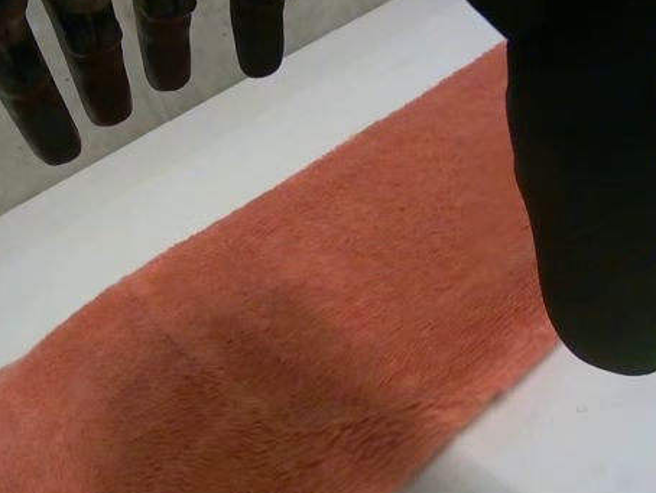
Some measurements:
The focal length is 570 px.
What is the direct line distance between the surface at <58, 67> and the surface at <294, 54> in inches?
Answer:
11.2 inches
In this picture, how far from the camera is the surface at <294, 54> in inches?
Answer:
28.5 inches
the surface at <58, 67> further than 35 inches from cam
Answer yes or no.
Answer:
no
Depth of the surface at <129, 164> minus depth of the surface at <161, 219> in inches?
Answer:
5.5 inches
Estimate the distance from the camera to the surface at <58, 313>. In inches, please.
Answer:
14.2 inches
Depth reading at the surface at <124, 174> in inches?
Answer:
21.5 inches
